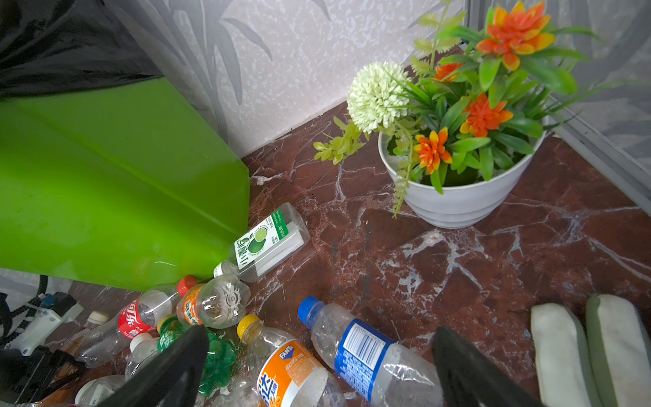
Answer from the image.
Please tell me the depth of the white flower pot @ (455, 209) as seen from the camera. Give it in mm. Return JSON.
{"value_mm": 209}
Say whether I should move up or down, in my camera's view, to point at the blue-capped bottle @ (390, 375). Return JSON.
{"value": "down"}
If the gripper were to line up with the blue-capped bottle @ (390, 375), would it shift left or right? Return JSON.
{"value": "right"}
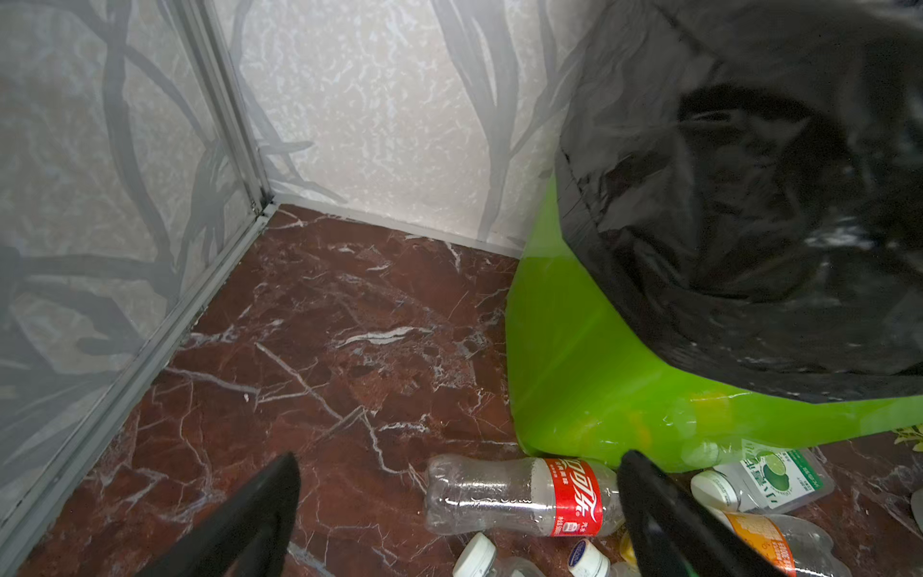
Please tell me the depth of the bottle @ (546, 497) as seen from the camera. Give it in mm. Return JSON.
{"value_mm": 299}
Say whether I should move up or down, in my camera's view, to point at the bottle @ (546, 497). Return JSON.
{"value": "down"}
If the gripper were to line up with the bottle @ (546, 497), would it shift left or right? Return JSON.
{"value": "right"}
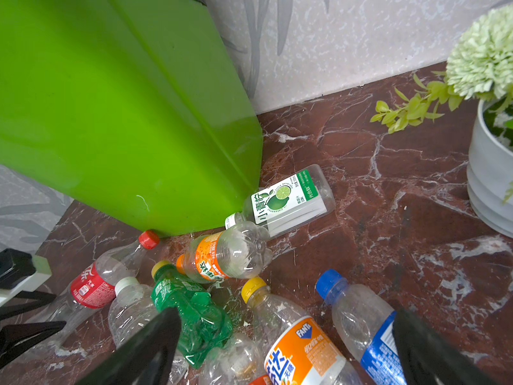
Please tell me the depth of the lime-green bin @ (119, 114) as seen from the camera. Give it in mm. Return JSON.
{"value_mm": 201}
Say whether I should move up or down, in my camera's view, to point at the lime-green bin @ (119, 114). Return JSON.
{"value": "up"}
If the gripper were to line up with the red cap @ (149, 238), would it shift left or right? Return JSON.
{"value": "left"}
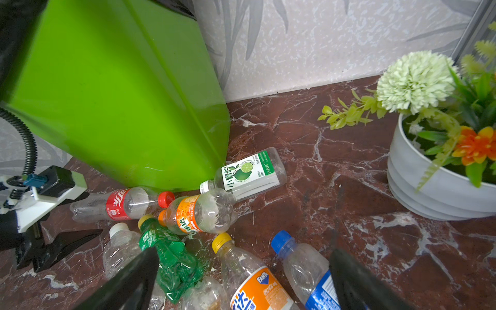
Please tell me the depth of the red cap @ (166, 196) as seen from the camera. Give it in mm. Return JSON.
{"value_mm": 339}
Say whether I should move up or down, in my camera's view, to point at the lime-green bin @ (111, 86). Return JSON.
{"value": "up"}
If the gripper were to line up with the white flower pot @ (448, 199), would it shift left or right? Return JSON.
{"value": "right"}
